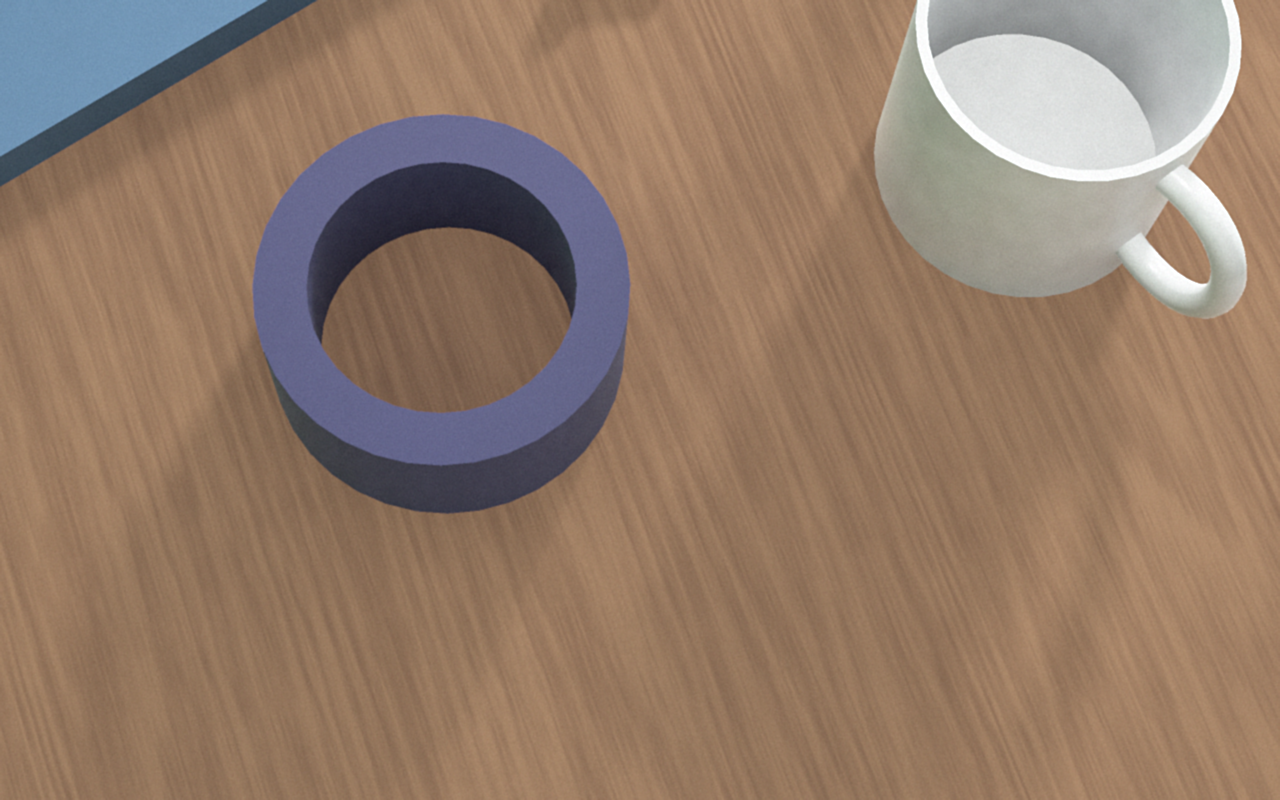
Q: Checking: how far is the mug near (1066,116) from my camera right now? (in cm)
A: 73.6
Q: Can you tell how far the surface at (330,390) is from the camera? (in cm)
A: 65.1
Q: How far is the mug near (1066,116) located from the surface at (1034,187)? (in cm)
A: 9.7
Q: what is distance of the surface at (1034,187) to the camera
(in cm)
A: 64.7
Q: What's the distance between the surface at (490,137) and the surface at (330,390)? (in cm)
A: 8.9
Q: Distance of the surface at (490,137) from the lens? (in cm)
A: 67.8
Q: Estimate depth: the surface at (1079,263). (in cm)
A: 69.8
